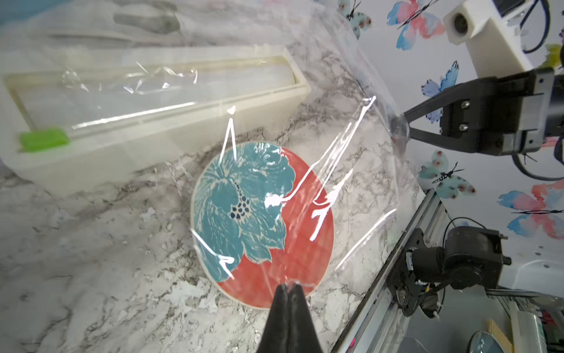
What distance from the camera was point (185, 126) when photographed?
0.214 meters

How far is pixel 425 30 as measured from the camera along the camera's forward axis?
0.540m

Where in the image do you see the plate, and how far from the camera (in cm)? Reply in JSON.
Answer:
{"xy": [262, 219], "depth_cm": 28.1}

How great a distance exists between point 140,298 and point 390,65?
0.779 metres

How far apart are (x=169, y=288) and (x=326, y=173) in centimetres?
31.0

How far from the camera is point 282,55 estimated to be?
13.27 inches

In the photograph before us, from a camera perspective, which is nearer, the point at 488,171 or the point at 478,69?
the point at 478,69

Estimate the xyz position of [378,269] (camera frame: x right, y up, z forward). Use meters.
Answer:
(0.185, -0.164, 0.391)

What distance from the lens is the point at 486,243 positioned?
0.327 m

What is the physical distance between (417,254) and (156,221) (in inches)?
18.75

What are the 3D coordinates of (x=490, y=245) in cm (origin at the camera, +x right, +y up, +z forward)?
(33.9, -10.1, 32.5)

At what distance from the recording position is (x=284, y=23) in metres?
0.526

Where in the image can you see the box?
(153,100)

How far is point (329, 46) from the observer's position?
62.3 cm

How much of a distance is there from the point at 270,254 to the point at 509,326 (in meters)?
0.798

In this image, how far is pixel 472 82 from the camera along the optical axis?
0.180 meters

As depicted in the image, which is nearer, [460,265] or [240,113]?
[240,113]

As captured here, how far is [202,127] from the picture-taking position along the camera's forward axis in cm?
23.8

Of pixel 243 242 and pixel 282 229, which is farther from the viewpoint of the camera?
pixel 282 229
